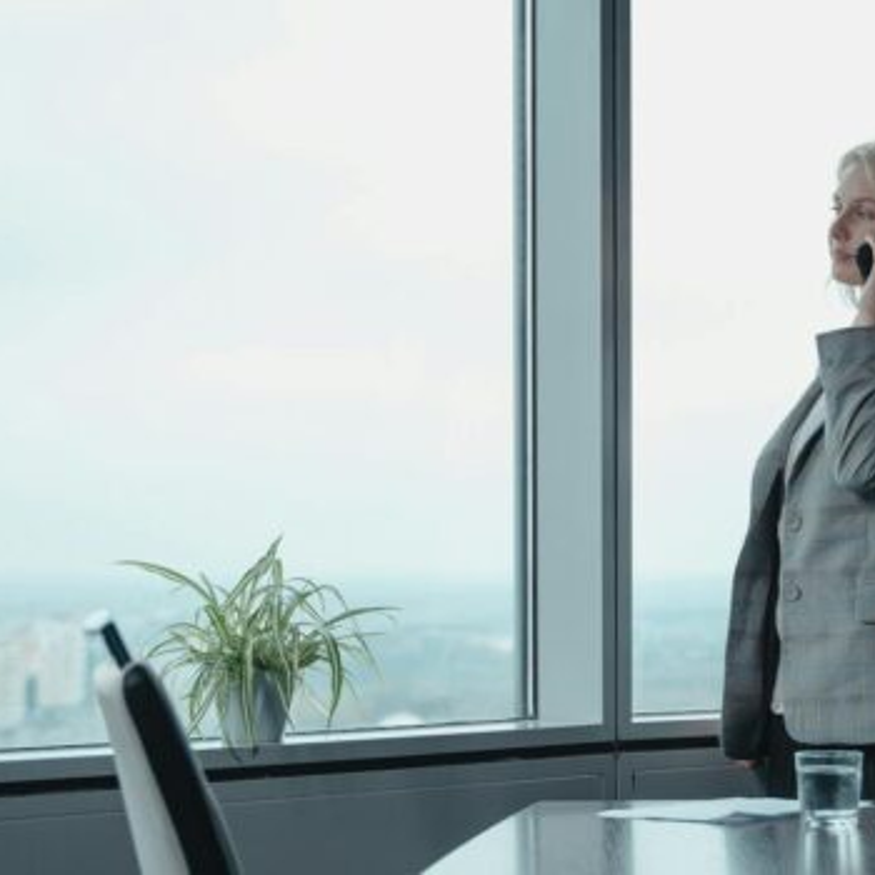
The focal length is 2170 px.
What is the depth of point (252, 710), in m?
3.645
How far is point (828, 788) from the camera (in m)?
2.318
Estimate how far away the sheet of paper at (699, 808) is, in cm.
244.5
